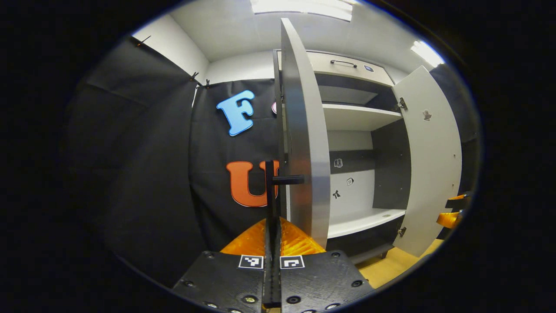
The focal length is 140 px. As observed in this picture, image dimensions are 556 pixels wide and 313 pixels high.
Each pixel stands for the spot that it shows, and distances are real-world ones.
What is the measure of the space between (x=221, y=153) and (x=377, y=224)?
0.82m

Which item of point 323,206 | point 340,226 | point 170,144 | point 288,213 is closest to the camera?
point 323,206

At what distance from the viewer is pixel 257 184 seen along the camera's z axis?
0.73m

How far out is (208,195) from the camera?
656mm

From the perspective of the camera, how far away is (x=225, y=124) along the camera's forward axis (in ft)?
2.55

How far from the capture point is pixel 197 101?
0.75m

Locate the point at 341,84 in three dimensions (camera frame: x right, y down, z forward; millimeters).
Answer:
(249, -323, 424)

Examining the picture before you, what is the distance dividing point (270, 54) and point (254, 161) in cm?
161.9

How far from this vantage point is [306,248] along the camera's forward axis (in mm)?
81

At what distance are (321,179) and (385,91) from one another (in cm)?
62.9

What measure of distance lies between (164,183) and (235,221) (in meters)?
0.43

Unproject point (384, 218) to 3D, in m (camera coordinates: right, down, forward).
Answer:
(0.405, 0.256, 0.362)

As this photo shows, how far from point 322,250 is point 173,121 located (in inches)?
31.68

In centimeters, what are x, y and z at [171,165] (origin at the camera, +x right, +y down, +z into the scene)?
(-50.6, 4.1, 52.5)

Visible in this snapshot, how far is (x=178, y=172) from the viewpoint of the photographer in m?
0.57

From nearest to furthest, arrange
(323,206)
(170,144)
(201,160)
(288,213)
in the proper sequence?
(323,206) → (288,213) → (170,144) → (201,160)

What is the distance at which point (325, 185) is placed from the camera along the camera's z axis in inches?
4.74

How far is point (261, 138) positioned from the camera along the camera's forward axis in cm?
78.6

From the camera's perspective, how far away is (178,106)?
58.4cm

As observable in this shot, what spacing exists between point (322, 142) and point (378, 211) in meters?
0.65

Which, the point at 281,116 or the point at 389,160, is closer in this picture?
the point at 281,116

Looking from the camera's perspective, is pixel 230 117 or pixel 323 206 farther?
pixel 230 117

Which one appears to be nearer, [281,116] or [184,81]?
[281,116]
